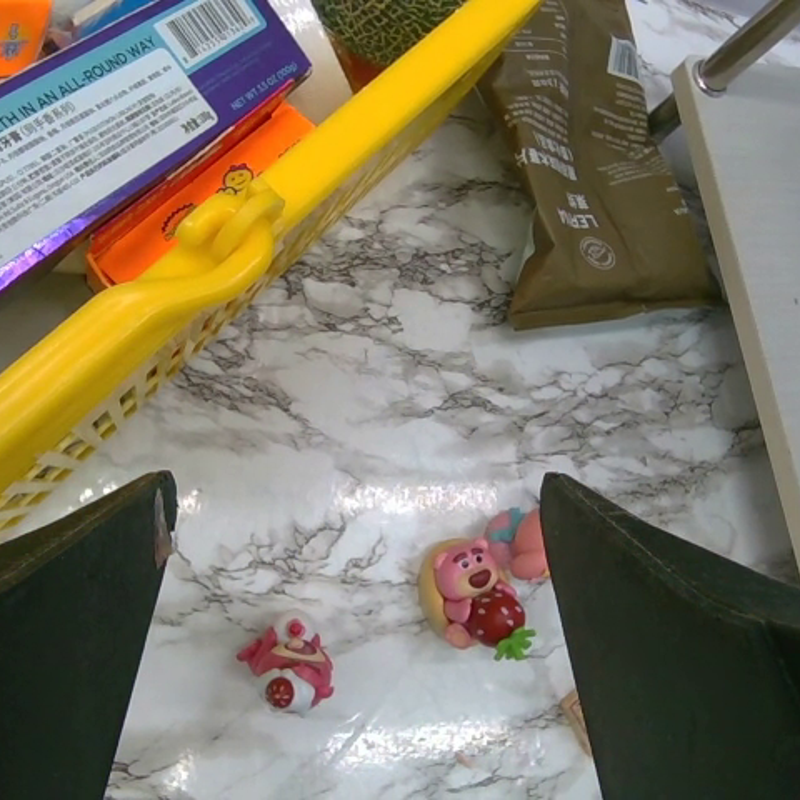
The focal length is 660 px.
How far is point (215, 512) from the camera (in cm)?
36.6
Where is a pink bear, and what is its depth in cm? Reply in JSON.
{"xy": [514, 532], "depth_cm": 39.7}
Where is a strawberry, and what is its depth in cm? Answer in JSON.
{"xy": [495, 624], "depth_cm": 34.6}
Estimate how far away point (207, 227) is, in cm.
14.6
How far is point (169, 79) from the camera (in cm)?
22.7
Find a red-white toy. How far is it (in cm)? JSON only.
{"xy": [290, 662], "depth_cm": 31.3}
